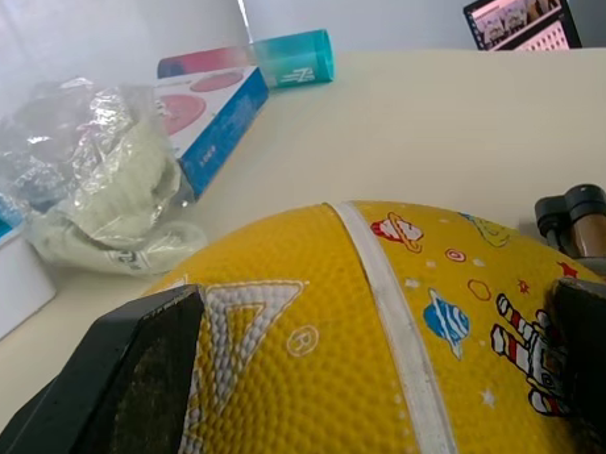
extra depth of the spot at column 584, row 188 over the spot at column 390, row 279 (cm) ... 24.2
deeper of the spot at column 78, row 363 and the spot at column 573, row 199 ... spot at column 573, row 199
deeper object, the spot at column 194, row 279 vs the spot at column 528, row 25 ... spot at column 528, row 25
the spot at column 278, row 424 z distance from camera (cm) ... 8.0
